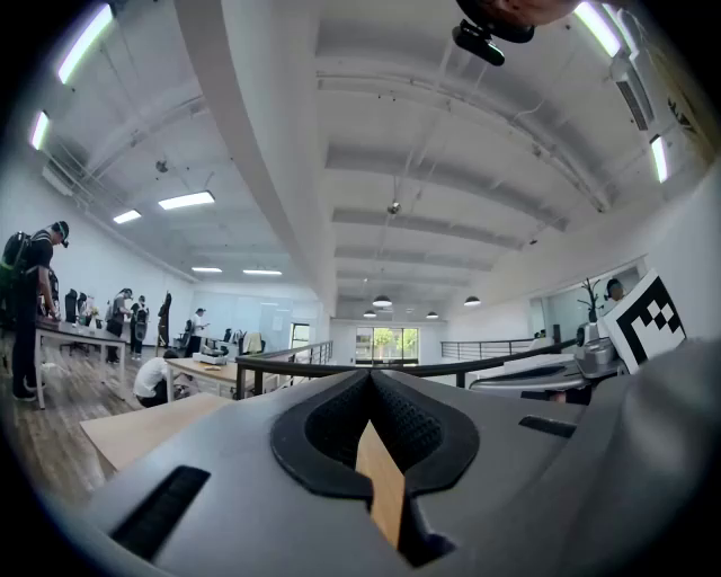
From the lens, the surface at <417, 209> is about 321.9 centimetres away.
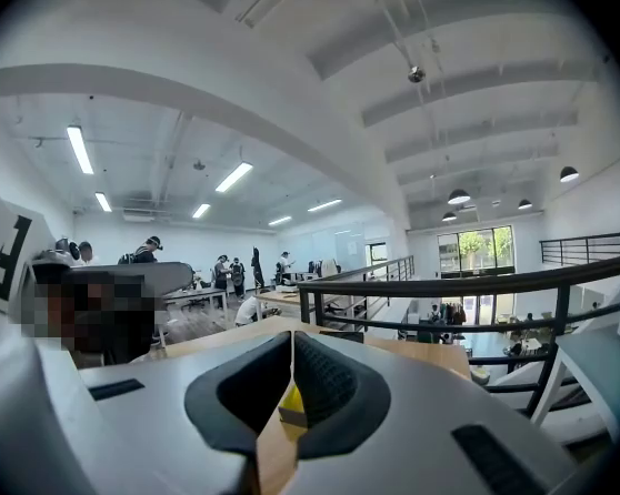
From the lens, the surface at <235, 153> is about 328.7 centimetres away.
